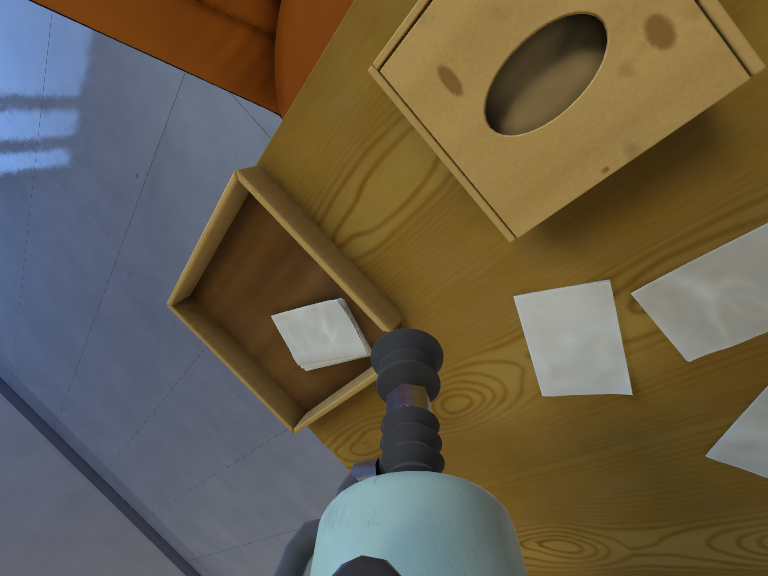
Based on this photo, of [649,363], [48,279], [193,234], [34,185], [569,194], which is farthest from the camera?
[48,279]

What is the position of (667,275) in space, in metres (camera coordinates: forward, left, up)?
(0.245, -0.195, 0.009)

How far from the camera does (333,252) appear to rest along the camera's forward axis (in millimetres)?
334

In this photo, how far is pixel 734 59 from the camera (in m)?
0.141

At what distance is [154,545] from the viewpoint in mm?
3503

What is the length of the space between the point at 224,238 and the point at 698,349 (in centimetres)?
43.7

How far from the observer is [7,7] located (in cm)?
139.3

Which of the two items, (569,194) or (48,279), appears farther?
(48,279)

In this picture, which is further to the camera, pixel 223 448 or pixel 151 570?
pixel 151 570

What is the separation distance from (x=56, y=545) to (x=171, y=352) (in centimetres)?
273.7

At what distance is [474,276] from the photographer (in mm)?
303

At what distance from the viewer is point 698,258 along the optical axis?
23.5 centimetres

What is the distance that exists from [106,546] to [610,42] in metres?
4.811

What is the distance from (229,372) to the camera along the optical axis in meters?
1.860

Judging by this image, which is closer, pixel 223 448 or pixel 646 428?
pixel 646 428

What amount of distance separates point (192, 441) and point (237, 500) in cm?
54.0

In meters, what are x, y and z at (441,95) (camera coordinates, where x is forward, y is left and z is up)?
(0.186, -0.030, 0.101)

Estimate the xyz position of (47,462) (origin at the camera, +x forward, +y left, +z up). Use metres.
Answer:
(3.336, 3.149, -1.633)

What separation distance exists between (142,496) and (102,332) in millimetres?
1996

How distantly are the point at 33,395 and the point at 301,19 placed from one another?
4.365m

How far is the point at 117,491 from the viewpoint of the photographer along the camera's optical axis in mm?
3510

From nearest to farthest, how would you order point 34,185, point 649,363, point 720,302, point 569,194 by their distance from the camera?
point 569,194, point 720,302, point 649,363, point 34,185

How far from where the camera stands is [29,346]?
9.197 ft
